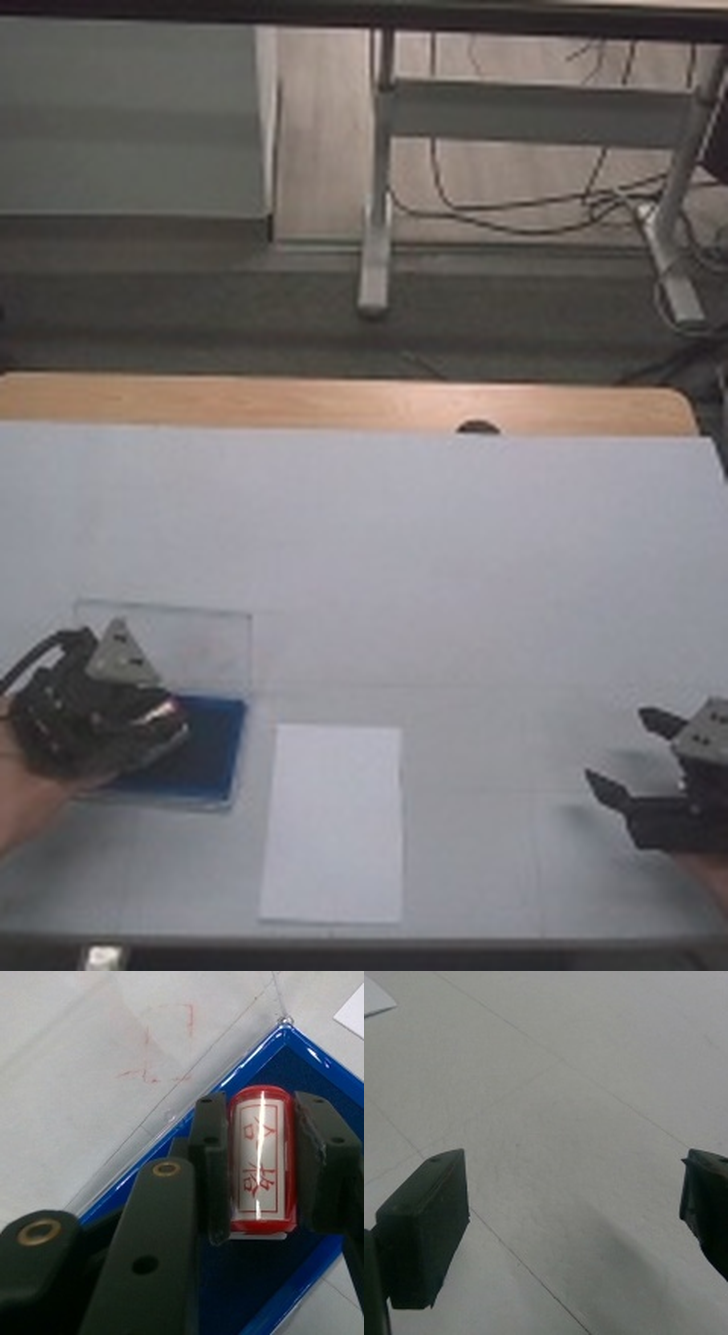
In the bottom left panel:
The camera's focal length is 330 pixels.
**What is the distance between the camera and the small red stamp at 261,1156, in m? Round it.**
0.10 m

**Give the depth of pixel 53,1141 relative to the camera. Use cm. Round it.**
17 cm

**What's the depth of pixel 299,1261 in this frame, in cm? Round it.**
12 cm

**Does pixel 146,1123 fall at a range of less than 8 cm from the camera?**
no

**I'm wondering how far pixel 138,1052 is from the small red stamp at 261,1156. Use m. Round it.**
0.10 m

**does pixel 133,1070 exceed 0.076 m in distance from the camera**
yes

